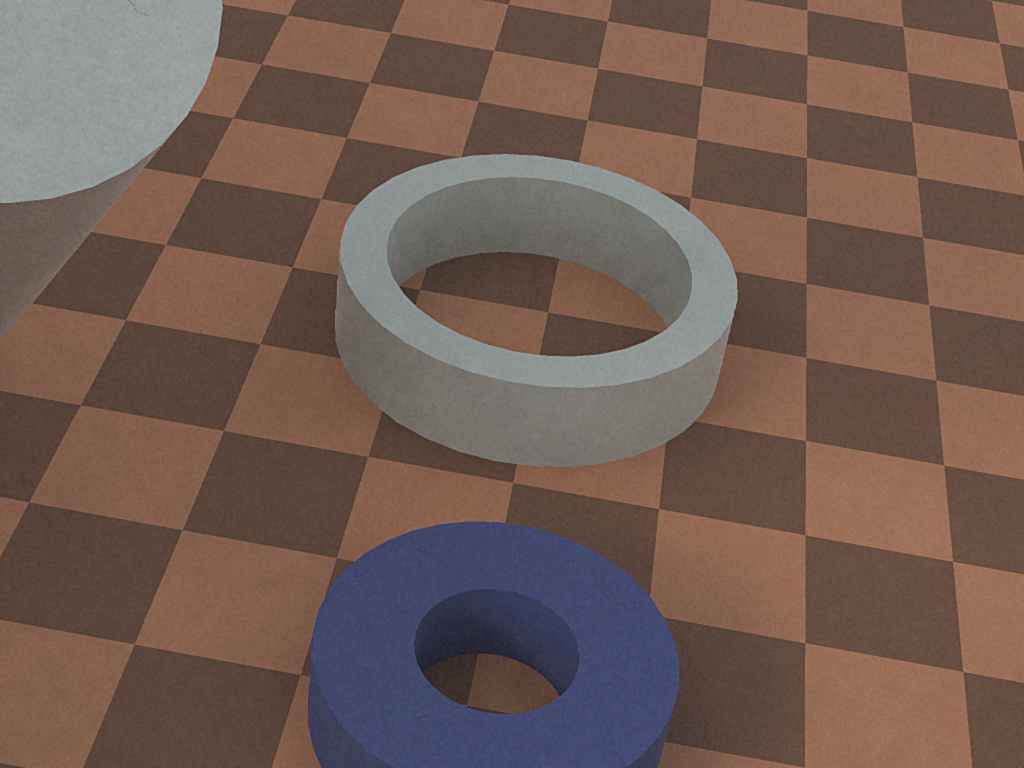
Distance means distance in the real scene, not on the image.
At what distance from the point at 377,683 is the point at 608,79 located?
11.12 inches

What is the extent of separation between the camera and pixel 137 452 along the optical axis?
0.393 metres

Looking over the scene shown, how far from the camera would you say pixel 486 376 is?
390 millimetres

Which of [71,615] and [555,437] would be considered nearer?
[71,615]

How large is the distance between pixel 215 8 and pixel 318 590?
0.156m

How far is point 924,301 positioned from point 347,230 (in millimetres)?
162

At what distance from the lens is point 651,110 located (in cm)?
54.2

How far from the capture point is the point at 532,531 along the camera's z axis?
1.181 ft

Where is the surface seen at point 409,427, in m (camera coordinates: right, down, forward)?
(-0.024, 0.010, 0.409)

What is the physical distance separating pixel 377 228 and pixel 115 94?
0.198 metres

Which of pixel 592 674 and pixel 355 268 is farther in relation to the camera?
pixel 355 268

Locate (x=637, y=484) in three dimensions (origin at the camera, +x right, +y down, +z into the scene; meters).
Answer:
(0.029, 0.023, 0.404)

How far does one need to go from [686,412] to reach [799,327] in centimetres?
6.0

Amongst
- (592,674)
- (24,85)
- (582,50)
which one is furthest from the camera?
(582,50)

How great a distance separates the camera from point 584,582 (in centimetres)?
35.0

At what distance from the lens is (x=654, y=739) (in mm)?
320

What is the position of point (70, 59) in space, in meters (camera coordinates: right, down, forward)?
(-0.059, -0.043, 0.232)

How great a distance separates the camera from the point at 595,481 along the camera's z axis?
40.3cm

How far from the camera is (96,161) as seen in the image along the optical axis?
230mm

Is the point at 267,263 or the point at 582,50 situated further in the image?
the point at 582,50

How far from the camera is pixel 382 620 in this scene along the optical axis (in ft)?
1.101

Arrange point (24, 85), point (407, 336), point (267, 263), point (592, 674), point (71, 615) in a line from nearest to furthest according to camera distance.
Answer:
point (24, 85)
point (592, 674)
point (71, 615)
point (407, 336)
point (267, 263)

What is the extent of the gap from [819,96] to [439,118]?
12.8cm
